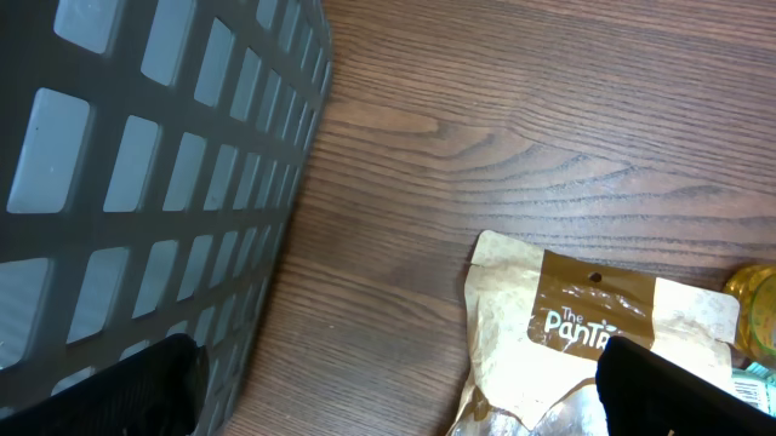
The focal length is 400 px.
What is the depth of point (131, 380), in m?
0.071
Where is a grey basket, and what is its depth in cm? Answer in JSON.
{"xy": [165, 91], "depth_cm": 11.3}
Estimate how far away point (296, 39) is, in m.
0.194
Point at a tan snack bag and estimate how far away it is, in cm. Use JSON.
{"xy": [551, 303], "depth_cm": 24.0}
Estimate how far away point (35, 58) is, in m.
0.076
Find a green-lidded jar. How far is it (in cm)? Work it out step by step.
Position in the image: (749, 285)
Endpoints: (749, 267), (749, 356)
Size in the image = 356 − 267 = 89 px
Actual size ≈ 5.3 cm
Distance = focal length × actual size ÷ size in the image = 400 × 5.3 ÷ 89 = 23.8 cm
